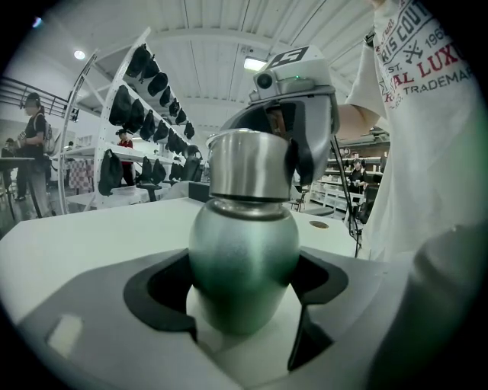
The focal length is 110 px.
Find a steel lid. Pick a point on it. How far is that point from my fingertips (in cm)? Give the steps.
Where the fingertips would meet: pixel (249, 245), depth ≈ 11.0 cm
Steel lid: pixel (250, 164), depth ≈ 6.9 cm
Ahead = object depth - fingertip depth = 6.9 - 11.0 = -4.1 cm
Right of the fingertips ≈ -0.2 cm
Down from the fingertips ≈ -7.1 cm
Straight-line distance = sqrt(ahead^2 + right^2 + down^2) = sqrt((-4.1)^2 + (-0.2)^2 + (-7.1)^2) = 8.2 cm
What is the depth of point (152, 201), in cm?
90.3
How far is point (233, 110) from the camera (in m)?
2.96
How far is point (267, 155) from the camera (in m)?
0.06
